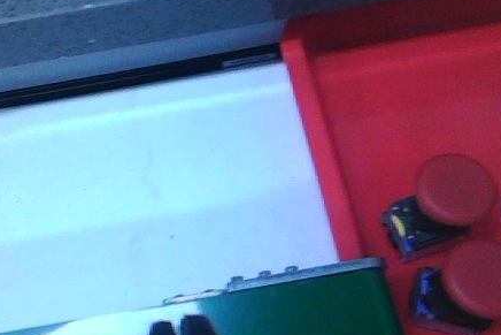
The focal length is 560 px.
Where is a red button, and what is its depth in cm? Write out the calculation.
Location: (455, 188)
Edge pixels: (456, 154), (456, 225)
Size in the image = 225 - 154 = 71 px
Actual size ≈ 3.5 cm
Distance = focal length × actual size / size in the image = 560 × 3.5 / 71 = 27.6 cm
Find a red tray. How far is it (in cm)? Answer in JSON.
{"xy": [403, 81], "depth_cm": 38.1}
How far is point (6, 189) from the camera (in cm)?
38.7
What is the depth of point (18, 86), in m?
0.403
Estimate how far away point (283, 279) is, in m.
0.273
